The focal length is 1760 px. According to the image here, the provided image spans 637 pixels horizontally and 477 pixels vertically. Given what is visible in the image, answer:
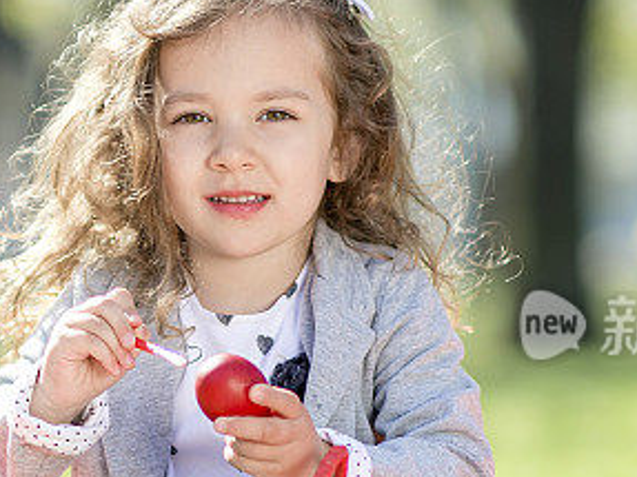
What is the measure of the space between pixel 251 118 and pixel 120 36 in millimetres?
390

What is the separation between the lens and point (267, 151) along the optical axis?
3183 millimetres

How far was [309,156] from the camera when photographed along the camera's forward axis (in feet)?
10.6

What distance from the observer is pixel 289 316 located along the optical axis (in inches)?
129

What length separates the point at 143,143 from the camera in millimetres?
3399

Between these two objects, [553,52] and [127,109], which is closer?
[127,109]

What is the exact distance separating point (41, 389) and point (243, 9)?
817 millimetres

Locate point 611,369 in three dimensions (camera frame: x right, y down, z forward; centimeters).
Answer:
(209, 94, 1287)

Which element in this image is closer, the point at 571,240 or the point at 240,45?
the point at 240,45

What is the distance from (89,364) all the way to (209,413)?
322mm

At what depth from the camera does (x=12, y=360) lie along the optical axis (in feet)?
11.3

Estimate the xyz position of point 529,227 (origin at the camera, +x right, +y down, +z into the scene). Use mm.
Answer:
(1604, -80, 13765)

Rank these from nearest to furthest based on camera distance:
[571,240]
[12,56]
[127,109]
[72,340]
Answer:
[72,340], [127,109], [571,240], [12,56]

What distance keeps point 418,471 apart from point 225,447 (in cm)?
32

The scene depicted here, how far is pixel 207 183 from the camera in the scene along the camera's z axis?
125 inches

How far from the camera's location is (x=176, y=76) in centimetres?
329

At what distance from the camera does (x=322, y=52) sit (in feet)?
10.9

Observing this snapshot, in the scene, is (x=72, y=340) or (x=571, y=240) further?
(x=571, y=240)

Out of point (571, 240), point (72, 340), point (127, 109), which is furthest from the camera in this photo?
point (571, 240)

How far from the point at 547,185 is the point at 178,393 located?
35.5 ft

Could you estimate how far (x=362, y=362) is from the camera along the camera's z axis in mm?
3177

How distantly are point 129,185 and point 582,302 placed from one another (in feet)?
35.4

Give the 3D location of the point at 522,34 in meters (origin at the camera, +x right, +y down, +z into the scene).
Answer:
(1.56, -1.57, 13.93)
